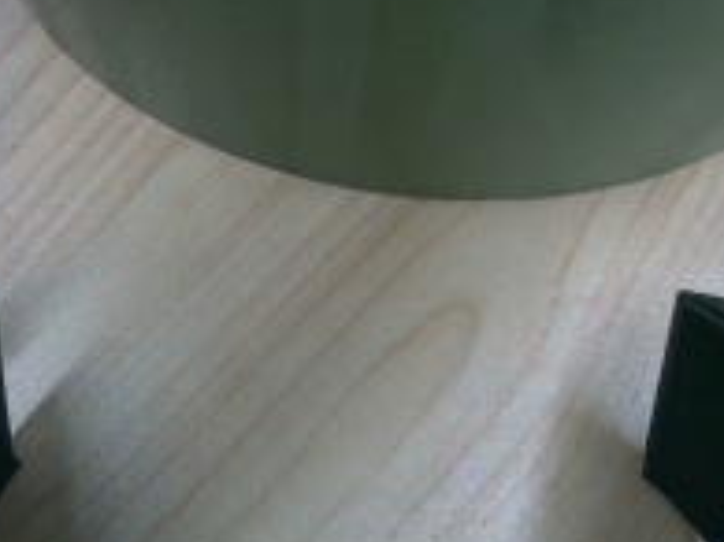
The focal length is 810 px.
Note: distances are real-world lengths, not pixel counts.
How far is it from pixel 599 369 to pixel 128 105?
3.16 inches

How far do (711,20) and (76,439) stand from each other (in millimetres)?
89

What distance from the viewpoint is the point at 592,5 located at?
0.292ft

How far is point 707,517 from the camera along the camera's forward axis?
0.281 ft

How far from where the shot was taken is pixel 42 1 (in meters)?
0.121

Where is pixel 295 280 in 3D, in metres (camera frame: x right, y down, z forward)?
(-0.010, 0.001, 0.114)

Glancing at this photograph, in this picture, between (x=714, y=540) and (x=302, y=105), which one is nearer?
(x=714, y=540)

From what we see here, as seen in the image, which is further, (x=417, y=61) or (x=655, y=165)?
(x=655, y=165)

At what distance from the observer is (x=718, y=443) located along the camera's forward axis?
8.4cm

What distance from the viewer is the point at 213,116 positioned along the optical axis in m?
0.116

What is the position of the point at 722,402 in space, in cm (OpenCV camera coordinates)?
(3.5, 1.3, 8.3)

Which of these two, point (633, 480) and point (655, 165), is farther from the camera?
point (655, 165)

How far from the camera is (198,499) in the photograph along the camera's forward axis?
0.317 ft

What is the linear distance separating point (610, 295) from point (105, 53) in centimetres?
8.1

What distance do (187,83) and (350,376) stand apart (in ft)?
0.152

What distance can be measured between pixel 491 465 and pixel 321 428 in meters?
0.022

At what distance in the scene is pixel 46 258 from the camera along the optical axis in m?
0.111

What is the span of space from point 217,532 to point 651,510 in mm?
54

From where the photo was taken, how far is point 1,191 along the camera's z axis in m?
0.115

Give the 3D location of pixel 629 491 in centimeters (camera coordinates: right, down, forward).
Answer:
(3.3, 2.8, 10.4)

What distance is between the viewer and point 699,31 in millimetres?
96
